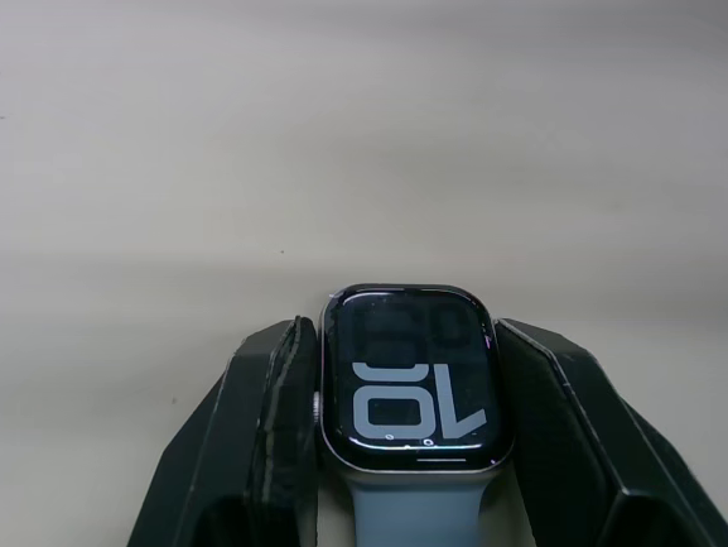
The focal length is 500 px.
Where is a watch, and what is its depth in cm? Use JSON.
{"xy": [416, 430], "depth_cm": 8.2}
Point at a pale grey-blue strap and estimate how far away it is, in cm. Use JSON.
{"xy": [416, 531], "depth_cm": 8.0}
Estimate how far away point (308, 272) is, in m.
0.112
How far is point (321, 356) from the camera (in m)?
0.091
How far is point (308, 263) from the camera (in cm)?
11.3
